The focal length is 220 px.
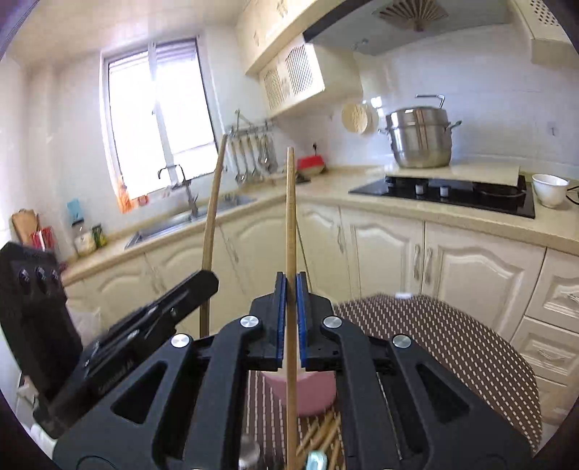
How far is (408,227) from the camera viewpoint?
660 mm

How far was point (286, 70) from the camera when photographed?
1272 millimetres

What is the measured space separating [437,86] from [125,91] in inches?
84.65

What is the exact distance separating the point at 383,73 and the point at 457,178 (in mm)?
858

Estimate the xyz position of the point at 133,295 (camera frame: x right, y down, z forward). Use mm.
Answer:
(-822, 371, 913)

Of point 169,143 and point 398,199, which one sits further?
point 169,143

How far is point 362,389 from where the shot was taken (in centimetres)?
4.5

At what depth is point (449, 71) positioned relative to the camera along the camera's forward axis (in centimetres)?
66.8

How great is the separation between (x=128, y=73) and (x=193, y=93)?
66.9 centimetres

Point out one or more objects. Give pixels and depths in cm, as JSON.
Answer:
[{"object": "brown dotted tabletop", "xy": [452, 347], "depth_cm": 24.0}, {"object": "pink cylindrical cup", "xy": [311, 396], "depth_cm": 19.5}]

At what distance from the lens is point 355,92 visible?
3.940 feet

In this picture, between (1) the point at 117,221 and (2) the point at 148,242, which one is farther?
(1) the point at 117,221

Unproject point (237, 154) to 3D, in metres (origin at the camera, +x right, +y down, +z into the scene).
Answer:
(-0.414, -0.546, 1.654)

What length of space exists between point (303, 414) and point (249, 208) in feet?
3.437

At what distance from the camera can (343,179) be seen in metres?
1.302

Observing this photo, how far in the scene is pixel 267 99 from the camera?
5.288 ft

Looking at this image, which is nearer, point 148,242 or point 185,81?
point 148,242

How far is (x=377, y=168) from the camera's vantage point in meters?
1.339
